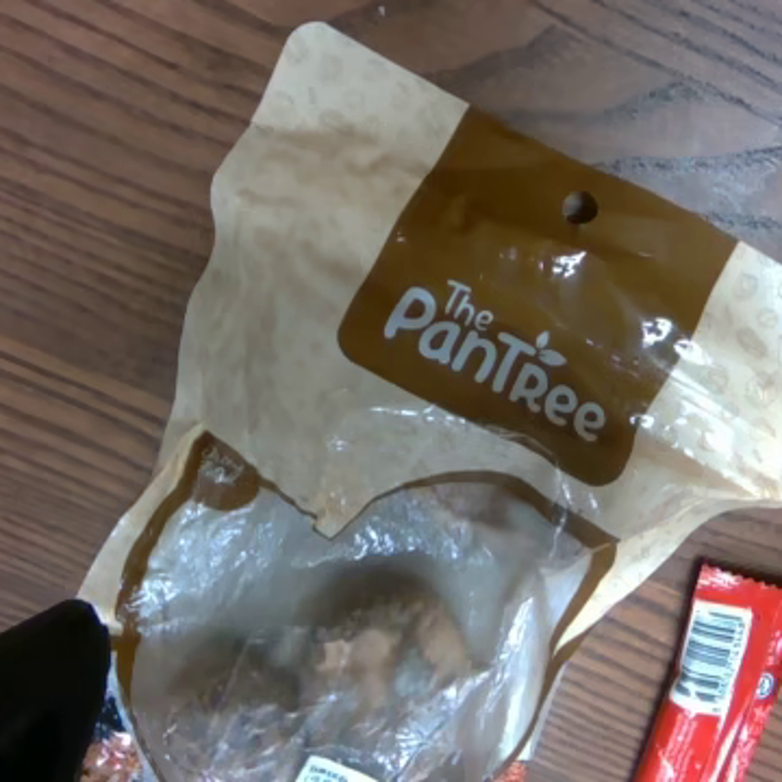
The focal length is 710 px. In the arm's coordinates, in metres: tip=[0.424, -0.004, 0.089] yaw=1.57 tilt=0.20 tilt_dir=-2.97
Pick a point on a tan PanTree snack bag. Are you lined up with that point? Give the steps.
Tan PanTree snack bag: pixel (511, 376)
Going straight down, the gripper lands at: (473, 466)
Error right in the image ~ 0.008 m
Error up in the image ~ 0.020 m
Image right, in the arm's axes = (cos(yaw), sin(yaw)) = (cos(1.57), sin(1.57)) = (0.001, 1.000)
Image up, in the arm's axes = (-sin(yaw), cos(yaw)) = (-1.000, 0.001)
Move = error right * image right + error up * image up = 0.008 * (0.001, 1.000) + 0.020 * (-1.000, 0.001) = (-0.020, 0.008) m
Goal = tip + move = (0.424, -0.004) + (-0.020, 0.008) = (0.404, 0.004) m
Length of the move = sqrt((-0.020)**2 + 0.008**2) = 0.022 m
Lined up (within 0.02 m)? 0.022 >= 0.02, so no
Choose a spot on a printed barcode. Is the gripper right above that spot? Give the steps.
Printed barcode: pixel (717, 631)
Going straight down, the gripper lands at: (473, 466)
Error right in the image ~ 0.066 m
Error up in the image ~ -0.053 m
Image right, in the arm's axes = (cos(yaw), sin(yaw)) = (cos(1.57), sin(1.57)) = (0.001, 1.000)
Image up, in the arm's axes = (-sin(yaw), cos(yaw)) = (-1.000, 0.001)
Move = error right * image right + error up * image up = 0.066 * (0.001, 1.000) + (-0.053) * (-1.000, 0.001) = (0.053, 0.066) m
Goal = tip + move = (0.424, -0.004) + (0.053, 0.066) = (0.477, 0.062) m
Length of the move = sqrt(0.053**2 + 0.066**2) = 0.085 m
Lined up (within 0.02 m)? 0.085 >= 0.02, so no
